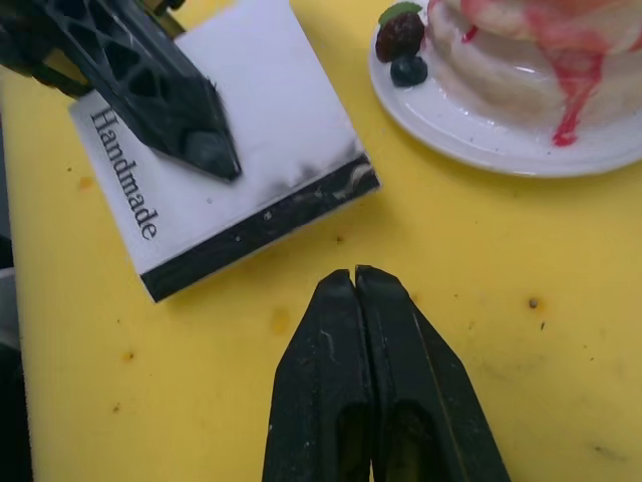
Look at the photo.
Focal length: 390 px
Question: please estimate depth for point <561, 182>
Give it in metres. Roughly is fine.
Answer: 0.15 metres.

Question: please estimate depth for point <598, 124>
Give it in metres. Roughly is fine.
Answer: 0.13 metres.

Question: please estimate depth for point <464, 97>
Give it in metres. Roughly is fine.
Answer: 0.15 metres.

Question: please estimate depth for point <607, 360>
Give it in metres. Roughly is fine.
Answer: 0.12 metres.

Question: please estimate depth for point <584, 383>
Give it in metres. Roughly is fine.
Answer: 0.12 metres.

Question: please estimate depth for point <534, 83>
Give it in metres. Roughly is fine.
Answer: 0.12 metres.

